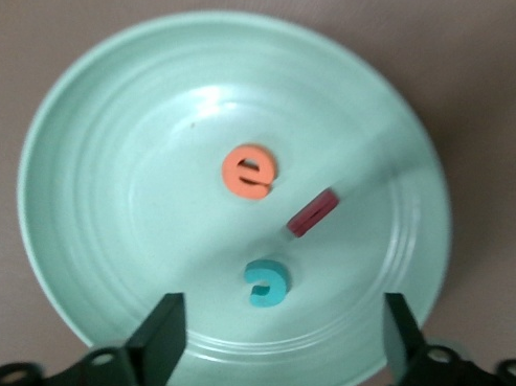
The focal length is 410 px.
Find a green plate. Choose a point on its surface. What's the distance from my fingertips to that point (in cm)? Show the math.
Where the fingertips would meet: at (284, 307), depth ≈ 16.4 cm
Green plate: at (133, 220), depth ≈ 20.6 cm
Forward = object depth - fingertip depth = 20.6 - 16.4 = 4.2 cm
Right of the fingertips ≈ -8.0 cm
Down from the fingertips ≈ -2.9 cm
Total distance = sqrt(forward^2 + right^2 + down^2) = sqrt(4.2^2 + (-8.0)^2 + (-2.9)^2) = 9.5 cm
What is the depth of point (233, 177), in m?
0.19
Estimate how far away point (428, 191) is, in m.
0.18
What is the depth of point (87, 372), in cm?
10.2
